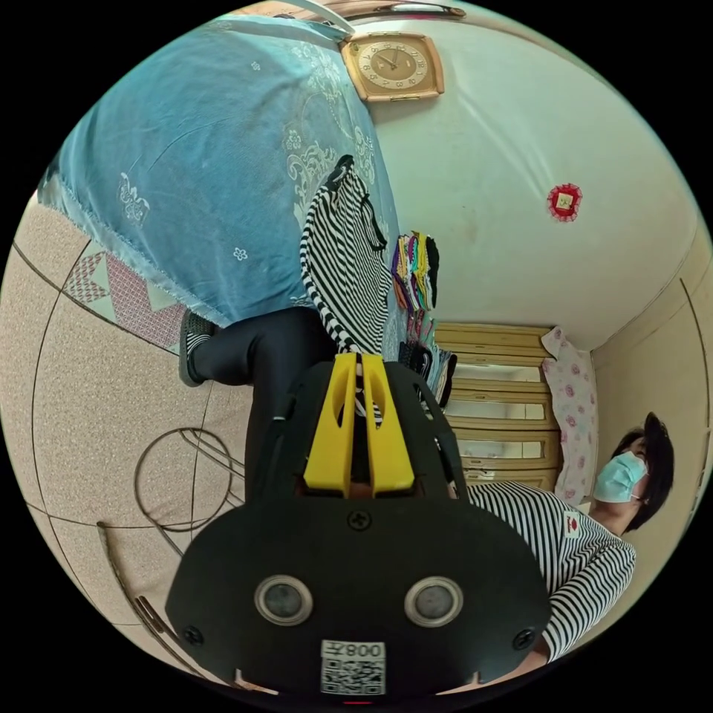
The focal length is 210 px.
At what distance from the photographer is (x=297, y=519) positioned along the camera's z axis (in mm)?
46

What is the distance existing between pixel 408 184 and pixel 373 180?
1.435ft

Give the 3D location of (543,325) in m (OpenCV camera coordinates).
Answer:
(2.243, -0.450, 1.939)

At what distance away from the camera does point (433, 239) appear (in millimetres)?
1087

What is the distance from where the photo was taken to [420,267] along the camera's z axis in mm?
1040

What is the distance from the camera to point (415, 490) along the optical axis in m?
0.06

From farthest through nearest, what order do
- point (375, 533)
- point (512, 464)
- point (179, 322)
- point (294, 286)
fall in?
point (512, 464)
point (179, 322)
point (294, 286)
point (375, 533)

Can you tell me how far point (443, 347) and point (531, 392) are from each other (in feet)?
3.69

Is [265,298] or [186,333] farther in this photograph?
[186,333]

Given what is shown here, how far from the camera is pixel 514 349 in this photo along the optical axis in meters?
1.95

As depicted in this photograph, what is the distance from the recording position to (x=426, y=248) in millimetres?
1089

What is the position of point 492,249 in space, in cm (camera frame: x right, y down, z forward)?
(101.0, -85.5, 126.0)

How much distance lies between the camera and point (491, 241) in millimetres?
1197

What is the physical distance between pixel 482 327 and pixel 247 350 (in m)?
2.39

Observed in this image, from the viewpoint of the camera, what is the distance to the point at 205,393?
2.386 ft

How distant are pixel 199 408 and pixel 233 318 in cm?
49.1

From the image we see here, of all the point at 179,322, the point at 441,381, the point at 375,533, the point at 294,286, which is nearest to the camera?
the point at 375,533

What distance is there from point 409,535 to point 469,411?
222.5 cm

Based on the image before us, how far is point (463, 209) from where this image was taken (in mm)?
1029

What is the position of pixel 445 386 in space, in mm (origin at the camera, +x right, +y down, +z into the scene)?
(575, 161, 1335)

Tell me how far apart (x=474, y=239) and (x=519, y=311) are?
1.14 m

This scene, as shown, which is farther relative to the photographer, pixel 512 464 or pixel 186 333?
pixel 512 464

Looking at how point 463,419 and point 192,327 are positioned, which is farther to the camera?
point 463,419
